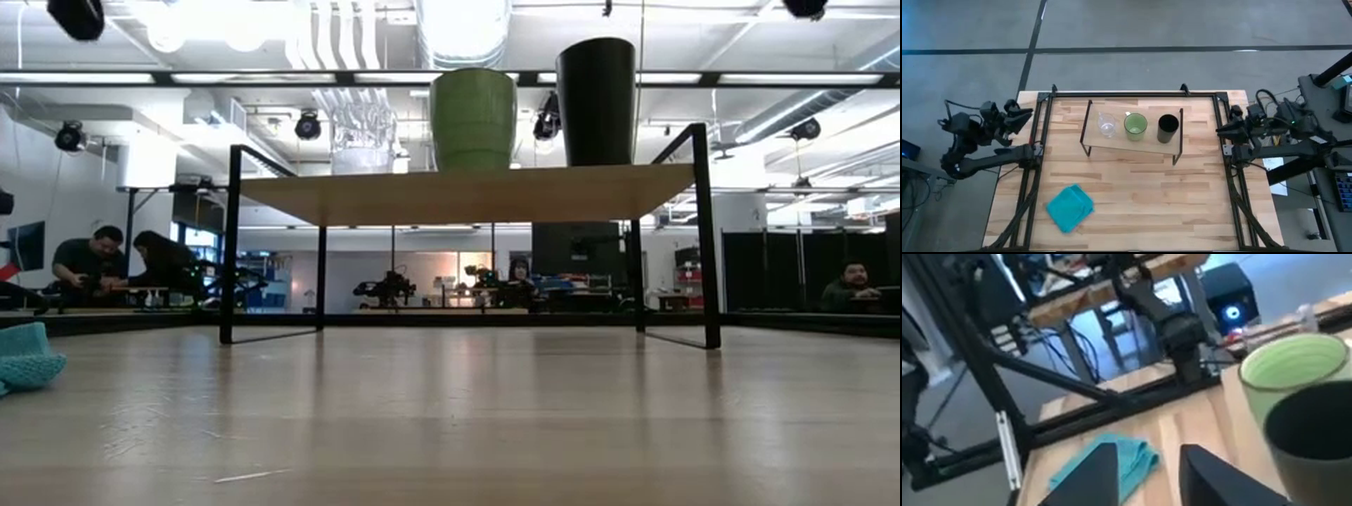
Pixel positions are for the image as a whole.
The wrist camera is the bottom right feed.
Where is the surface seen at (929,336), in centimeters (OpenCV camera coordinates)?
(-195.8, -43.2, 450.0)

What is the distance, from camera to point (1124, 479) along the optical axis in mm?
726

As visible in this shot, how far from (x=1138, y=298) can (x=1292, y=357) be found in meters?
0.545

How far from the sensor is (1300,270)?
3.664 metres

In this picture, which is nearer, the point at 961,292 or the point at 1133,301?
the point at 1133,301

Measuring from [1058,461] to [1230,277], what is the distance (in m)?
2.000

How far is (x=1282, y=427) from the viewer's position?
0.944ft

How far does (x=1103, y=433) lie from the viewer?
886 millimetres

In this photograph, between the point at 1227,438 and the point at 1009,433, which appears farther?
the point at 1009,433

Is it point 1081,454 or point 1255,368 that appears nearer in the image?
point 1255,368

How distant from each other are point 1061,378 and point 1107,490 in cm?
81.1

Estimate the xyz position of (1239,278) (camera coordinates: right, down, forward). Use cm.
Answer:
(60.9, -55.0, 251.5)

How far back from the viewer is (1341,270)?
3380mm

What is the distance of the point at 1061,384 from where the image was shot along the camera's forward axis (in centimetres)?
88.0

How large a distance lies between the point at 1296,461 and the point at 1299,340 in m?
0.187

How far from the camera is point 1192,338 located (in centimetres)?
85.3

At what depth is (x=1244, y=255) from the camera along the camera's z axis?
445.8 centimetres

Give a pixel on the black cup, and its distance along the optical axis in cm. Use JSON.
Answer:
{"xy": [1336, 464], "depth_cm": 23.2}
